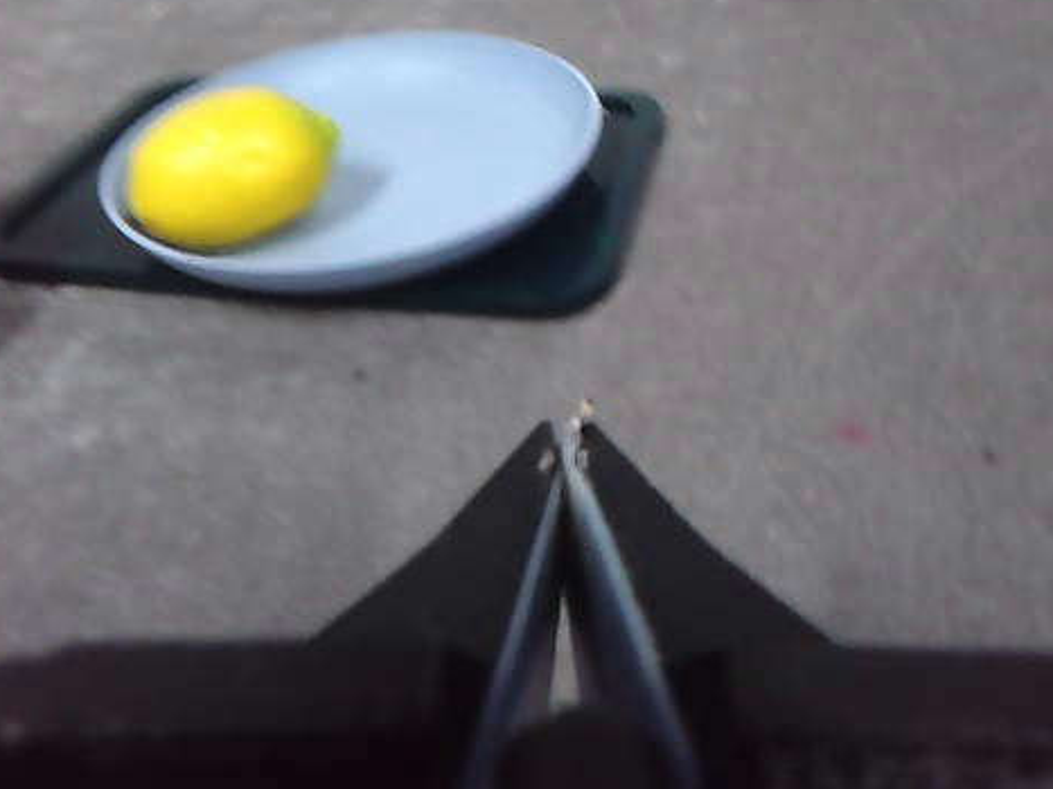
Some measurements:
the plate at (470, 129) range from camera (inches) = 18
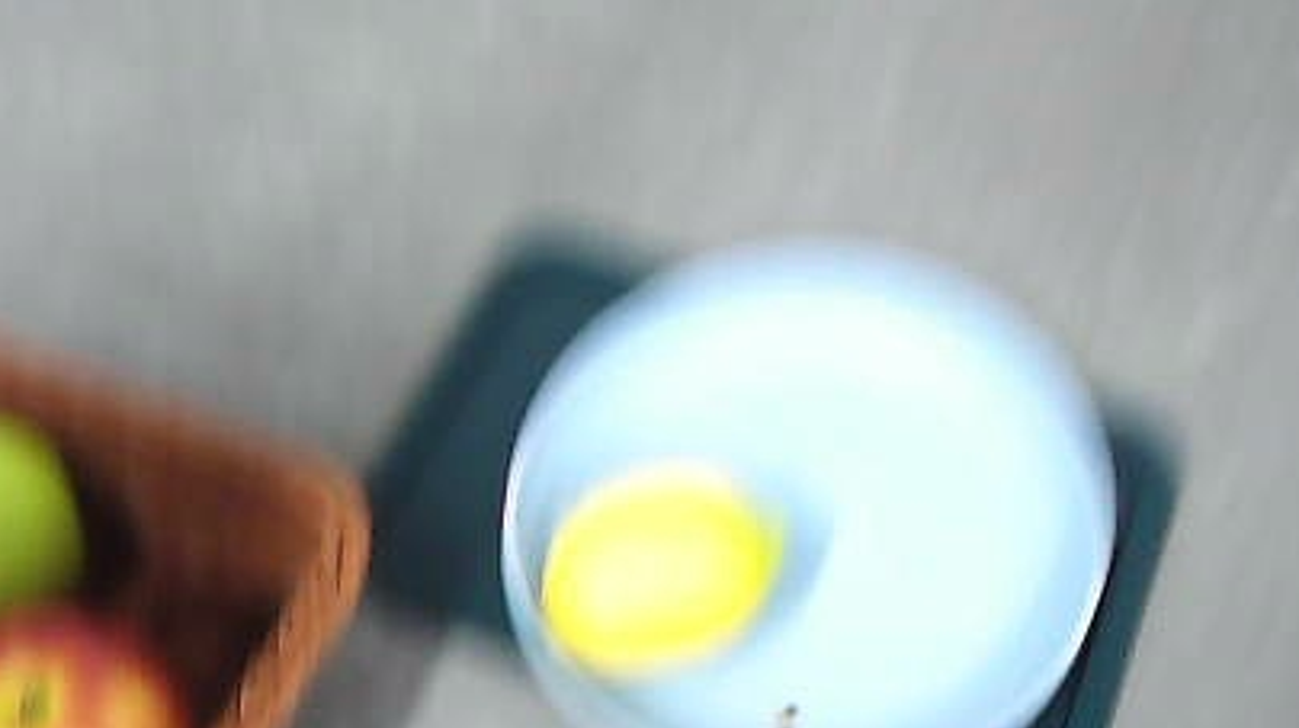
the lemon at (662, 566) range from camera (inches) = 17
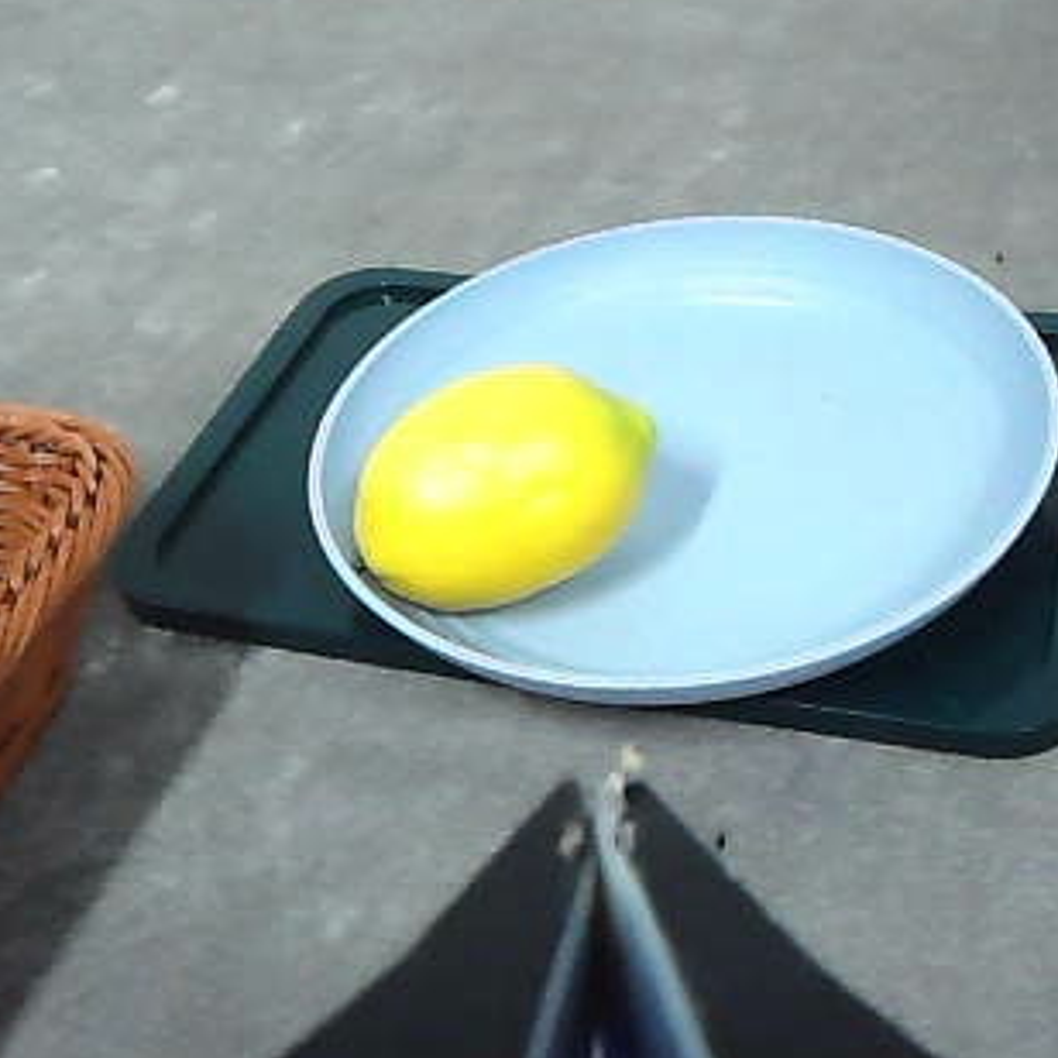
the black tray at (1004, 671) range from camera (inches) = 14
